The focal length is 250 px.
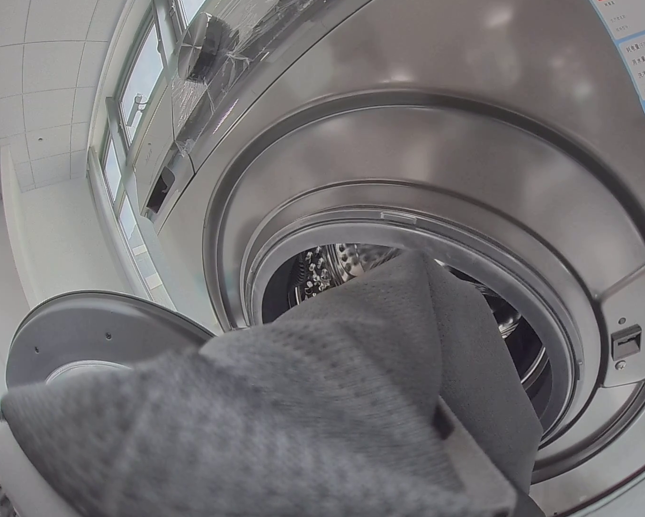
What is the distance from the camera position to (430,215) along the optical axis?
4.83 inches

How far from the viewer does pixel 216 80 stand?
0.499 feet

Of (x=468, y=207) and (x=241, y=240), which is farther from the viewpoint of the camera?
(x=241, y=240)

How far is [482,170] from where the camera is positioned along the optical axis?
95 mm

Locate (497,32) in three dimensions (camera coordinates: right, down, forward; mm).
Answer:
(71, -95, 59)

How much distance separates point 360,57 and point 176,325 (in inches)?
13.54

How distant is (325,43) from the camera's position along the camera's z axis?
0.104 meters

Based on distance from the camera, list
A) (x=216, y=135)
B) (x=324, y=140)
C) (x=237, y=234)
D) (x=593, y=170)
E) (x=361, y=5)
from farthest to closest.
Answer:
(x=237, y=234) → (x=216, y=135) → (x=324, y=140) → (x=361, y=5) → (x=593, y=170)

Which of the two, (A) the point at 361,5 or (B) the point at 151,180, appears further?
(B) the point at 151,180

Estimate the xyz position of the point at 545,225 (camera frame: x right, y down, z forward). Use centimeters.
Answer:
(10.7, -1.2, 8.8)

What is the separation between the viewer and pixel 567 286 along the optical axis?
9.3 cm

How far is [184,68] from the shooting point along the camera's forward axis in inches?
6.14

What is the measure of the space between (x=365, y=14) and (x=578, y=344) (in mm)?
227

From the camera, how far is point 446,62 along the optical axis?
3.08 inches

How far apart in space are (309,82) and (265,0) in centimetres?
7.0

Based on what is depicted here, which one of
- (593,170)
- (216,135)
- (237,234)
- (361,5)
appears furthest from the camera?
(237,234)

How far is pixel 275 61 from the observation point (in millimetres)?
125

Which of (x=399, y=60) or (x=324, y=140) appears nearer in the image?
(x=399, y=60)

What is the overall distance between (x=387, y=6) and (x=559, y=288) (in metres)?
0.176

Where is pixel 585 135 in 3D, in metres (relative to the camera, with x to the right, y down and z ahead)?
(0.108, -0.048, 0.057)

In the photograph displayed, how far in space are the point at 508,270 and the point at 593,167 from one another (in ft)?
0.223

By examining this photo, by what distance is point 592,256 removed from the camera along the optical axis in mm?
78

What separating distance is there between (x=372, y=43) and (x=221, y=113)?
130mm
